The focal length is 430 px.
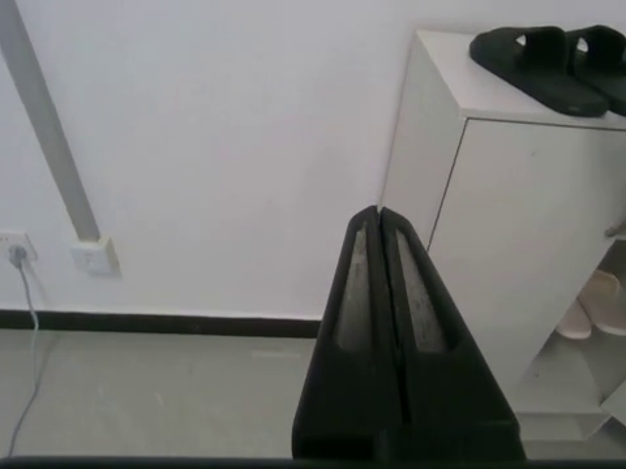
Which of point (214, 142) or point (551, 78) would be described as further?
point (214, 142)

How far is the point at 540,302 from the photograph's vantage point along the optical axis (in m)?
0.540

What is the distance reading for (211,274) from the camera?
842mm

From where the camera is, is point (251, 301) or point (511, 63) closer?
point (511, 63)

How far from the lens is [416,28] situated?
0.569 metres

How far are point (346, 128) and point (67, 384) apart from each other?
2.416 feet

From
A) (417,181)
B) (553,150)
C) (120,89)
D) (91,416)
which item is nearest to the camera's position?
(553,150)

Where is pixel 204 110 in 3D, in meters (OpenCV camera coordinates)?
(-0.160, -0.183, 0.635)

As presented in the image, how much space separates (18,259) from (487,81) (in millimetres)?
838

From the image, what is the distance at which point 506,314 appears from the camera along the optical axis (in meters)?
0.554

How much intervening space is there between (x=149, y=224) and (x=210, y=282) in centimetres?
16.8

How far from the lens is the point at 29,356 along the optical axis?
35.12 inches

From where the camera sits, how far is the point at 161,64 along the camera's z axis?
0.596 m

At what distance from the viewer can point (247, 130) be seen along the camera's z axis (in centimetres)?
65.5

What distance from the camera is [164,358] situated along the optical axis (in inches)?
35.58

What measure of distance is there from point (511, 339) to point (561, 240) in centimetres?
19.5

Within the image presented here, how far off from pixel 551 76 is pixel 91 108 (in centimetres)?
60.5

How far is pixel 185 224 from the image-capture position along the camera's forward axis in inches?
30.12

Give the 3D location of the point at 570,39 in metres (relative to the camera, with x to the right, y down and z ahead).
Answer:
(0.276, -0.209, 0.433)

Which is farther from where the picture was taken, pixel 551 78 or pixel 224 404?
pixel 224 404

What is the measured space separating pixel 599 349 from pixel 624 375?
0.075 metres

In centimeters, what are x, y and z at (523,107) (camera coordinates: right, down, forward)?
(19.2, -11.7, 37.4)

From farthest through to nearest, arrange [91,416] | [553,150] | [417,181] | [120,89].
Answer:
[91,416], [120,89], [417,181], [553,150]
